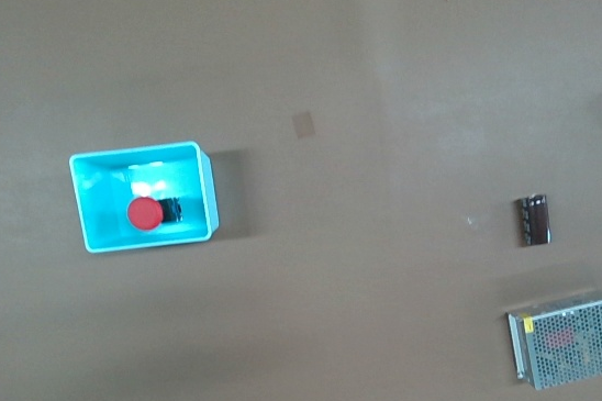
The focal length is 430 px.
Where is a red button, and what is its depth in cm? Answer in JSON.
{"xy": [144, 209], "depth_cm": 46.3}
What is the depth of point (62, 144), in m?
0.527
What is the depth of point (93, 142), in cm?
52.7
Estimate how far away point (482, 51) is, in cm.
52.0
